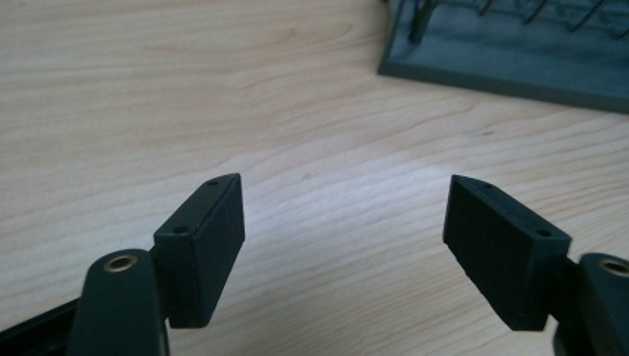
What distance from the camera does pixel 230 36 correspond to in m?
0.218

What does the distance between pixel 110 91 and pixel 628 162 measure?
31.7cm

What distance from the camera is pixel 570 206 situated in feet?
0.594

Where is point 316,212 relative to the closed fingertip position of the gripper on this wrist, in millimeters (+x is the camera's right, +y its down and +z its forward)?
(-9, 10, 48)

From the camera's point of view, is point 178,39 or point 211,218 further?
point 178,39

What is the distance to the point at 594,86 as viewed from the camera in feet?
0.710

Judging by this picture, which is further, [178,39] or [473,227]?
[178,39]

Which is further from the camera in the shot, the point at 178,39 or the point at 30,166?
the point at 178,39

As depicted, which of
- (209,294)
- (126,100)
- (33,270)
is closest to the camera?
(209,294)

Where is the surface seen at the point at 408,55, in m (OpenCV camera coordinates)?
(0.060, -0.079, 0.206)

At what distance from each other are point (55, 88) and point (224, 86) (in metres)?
0.092

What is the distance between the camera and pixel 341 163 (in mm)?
177

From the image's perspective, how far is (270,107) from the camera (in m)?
0.190

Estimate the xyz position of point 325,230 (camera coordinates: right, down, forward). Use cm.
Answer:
(0.5, 2.6, 15.8)

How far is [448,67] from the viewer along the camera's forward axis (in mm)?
207

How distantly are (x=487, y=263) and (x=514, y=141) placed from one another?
0.490 ft

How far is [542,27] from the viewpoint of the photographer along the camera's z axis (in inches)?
9.33

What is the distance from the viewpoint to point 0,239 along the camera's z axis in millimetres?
137

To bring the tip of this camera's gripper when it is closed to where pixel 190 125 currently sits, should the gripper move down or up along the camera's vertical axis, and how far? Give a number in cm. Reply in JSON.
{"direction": "up", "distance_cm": 3.7}

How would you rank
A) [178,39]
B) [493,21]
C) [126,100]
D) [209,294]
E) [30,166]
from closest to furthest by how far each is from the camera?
[209,294]
[30,166]
[126,100]
[178,39]
[493,21]

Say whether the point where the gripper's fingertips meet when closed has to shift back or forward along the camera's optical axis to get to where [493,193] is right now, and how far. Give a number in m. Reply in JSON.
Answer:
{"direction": "back", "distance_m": 0.026}

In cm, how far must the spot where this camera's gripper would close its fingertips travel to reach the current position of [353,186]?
5.9

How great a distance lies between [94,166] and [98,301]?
5.05 inches

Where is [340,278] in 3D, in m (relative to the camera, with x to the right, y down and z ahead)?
(0.012, 0.046, 0.147)

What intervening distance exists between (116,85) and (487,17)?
255 mm

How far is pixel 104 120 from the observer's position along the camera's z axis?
17.1cm
